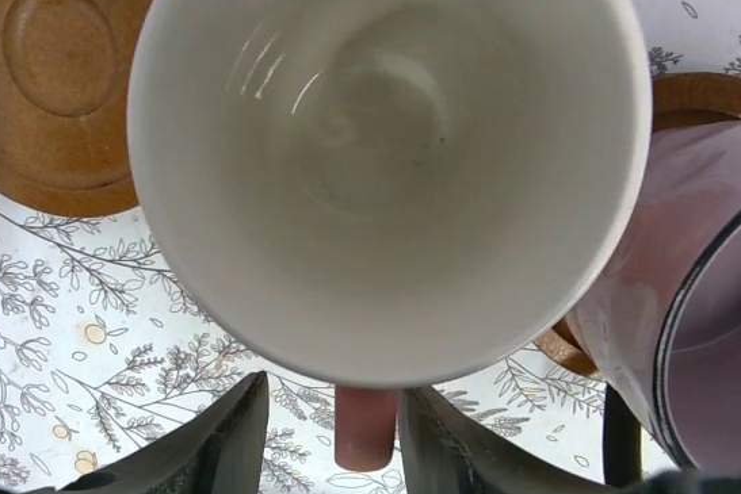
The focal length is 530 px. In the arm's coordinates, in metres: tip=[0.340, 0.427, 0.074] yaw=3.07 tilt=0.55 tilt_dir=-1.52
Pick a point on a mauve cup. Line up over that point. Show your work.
Mauve cup: pixel (668, 321)
Going straight down, the gripper lands at: (345, 311)
Gap right in the image ≈ 0.071 m
Gap up in the image ≈ 0.030 m
Image right, in the arm's axes = (cos(yaw), sin(yaw)) = (cos(3.07), sin(3.07)) = (-0.997, 0.072)
Image up, in the arm's axes = (-sin(yaw), cos(yaw)) = (-0.072, -0.997)
Move = gap right × image right + gap up × image up = 0.071 × (-0.997, 0.072) + 0.030 × (-0.072, -0.997) = (-0.073, -0.025) m
New position = tip + move = (0.340, 0.427) + (-0.073, -0.025) = (0.267, 0.402) m
Length of the move = √((-0.073)² + (-0.025)²) = 0.077 m
Already lined up (within 0.02 m)? 0.077 ≥ 0.02, so no
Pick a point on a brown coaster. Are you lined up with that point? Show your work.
Brown coaster: pixel (18, 71)
Going straight down, the gripper lands at: (345, 311)
Gap right in the image ≈ -0.111 m
Gap up in the image ≈ 0.088 m
Image right, in the arm's axes = (cos(yaw), sin(yaw)) = (cos(3.07), sin(3.07)) = (-0.997, 0.072)
Image up, in the arm's axes = (-sin(yaw), cos(yaw)) = (-0.072, -0.997)
Move = gap right × image right + gap up × image up = -0.111 × (-0.997, 0.072) + 0.088 × (-0.072, -0.997) = (0.104, -0.096) m
New position = tip + move = (0.340, 0.427) + (0.104, -0.096) = (0.444, 0.331) m
Length of the move = √(0.104² + (-0.096)²) = 0.142 m
Lined up (within 0.02 m)? 0.142 ≥ 0.02, so no
